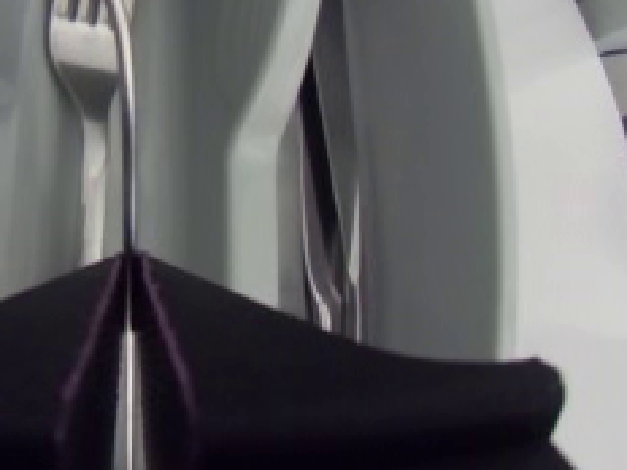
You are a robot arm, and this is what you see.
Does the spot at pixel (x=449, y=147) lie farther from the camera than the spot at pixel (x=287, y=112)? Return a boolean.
True
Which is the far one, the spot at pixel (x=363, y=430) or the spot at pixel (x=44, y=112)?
spot at pixel (x=44, y=112)
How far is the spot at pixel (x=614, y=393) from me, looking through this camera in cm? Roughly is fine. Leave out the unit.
33
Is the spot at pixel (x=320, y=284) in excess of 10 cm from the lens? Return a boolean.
True
